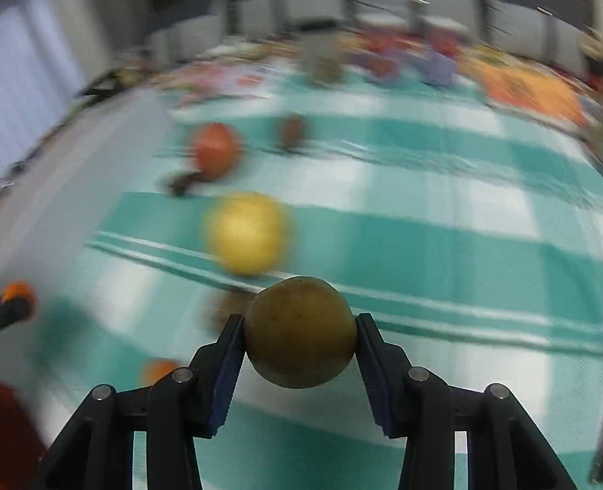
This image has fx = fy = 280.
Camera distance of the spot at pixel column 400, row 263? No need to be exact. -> Depth: 205 mm.
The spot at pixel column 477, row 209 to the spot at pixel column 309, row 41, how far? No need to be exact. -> Just about 356 mm.
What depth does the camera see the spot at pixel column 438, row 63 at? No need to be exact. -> Around 333 mm.
